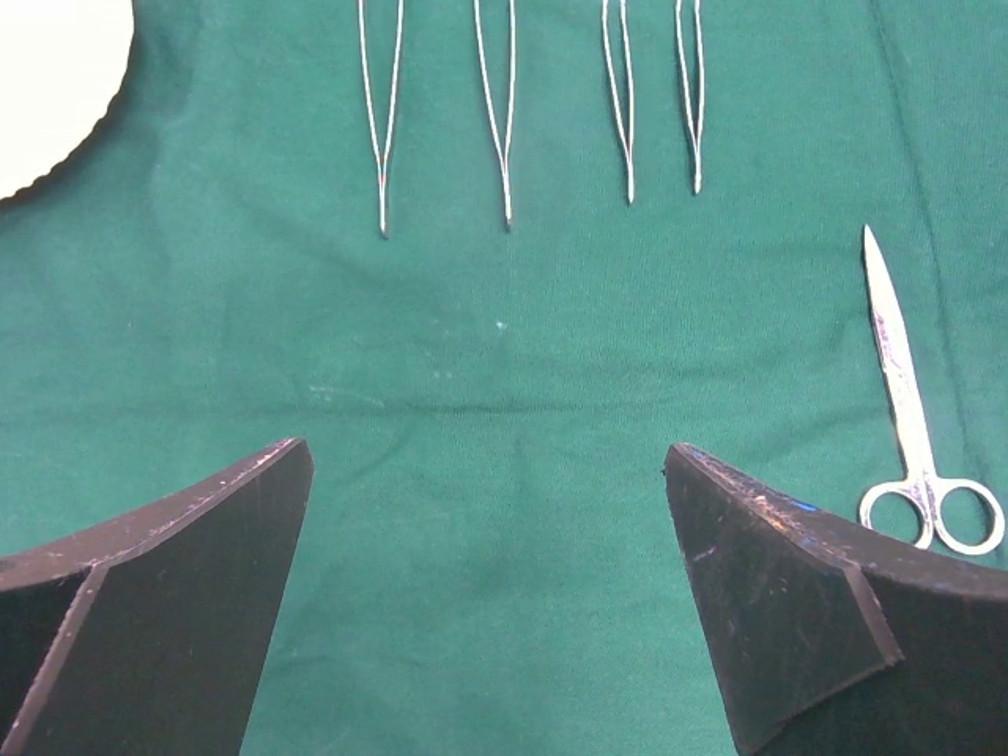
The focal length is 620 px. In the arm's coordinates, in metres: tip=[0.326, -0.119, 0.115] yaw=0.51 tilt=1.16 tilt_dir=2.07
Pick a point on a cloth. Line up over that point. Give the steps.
Cloth: at (489, 386)
Going straight down, the gripper lands at: (485, 496)
Error right in the picture ≈ 0.001 m
Error up in the picture ≈ 0.043 m
Picture right, in the arm's axes = (cos(yaw), sin(yaw)) = (cos(0.51), sin(0.51)) = (0.873, 0.488)
Picture up, in the arm's axes = (-sin(yaw), cos(yaw)) = (-0.488, 0.873)
Move = error right · picture right + error up · picture up = 0.001 · (0.873, 0.488) + 0.043 · (-0.488, 0.873) = (-0.020, 0.038) m
Target = tip + move = (0.326, -0.119) + (-0.020, 0.038) = (0.306, -0.081) m
Distance to move = √((-0.020)² + 0.038²) = 0.043 m
Lined up before the move (within 0.02 m)? 0.043 ≥ 0.02, so no
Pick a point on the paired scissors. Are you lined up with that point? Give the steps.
Paired scissors: at (925, 489)
Going straight down, the gripper lands at: (485, 496)
Error right in the picture ≈ 0.169 m
Error up in the picture ≈ 0.003 m
Picture right, in the arm's axes = (cos(yaw), sin(yaw)) = (cos(0.51), sin(0.51)) = (0.873, 0.488)
Picture up, in the arm's axes = (-sin(yaw), cos(yaw)) = (-0.488, 0.873)
Move = error right · picture right + error up · picture up = 0.169 · (0.873, 0.488) + 0.003 · (-0.488, 0.873) = (0.146, 0.085) m
Target = tip + move = (0.326, -0.119) + (0.146, 0.085) = (0.472, -0.034) m
Distance to move = √(0.146² + 0.085²) = 0.169 m
Lined up (within 0.02 m)? 0.169 ≥ 0.02, so no
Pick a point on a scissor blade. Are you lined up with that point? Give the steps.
Scissor blade: at (887, 318)
Going straight down, the gripper lands at: (485, 496)
Error right in the picture ≈ 0.164 m
Error up in the picture ≈ 0.072 m
Picture right, in the arm's axes = (cos(yaw), sin(yaw)) = (cos(0.51), sin(0.51)) = (0.873, 0.488)
Picture up, in the arm's axes = (-sin(yaw), cos(yaw)) = (-0.488, 0.873)
Move = error right · picture right + error up · picture up = 0.164 · (0.873, 0.488) + 0.072 · (-0.488, 0.873) = (0.108, 0.143) m
Target = tip + move = (0.326, -0.119) + (0.108, 0.143) = (0.434, 0.024) m
Distance to move = √(0.108² + 0.143²) = 0.179 m
Lined up (within 0.02 m)? 0.179 ≥ 0.02, so no
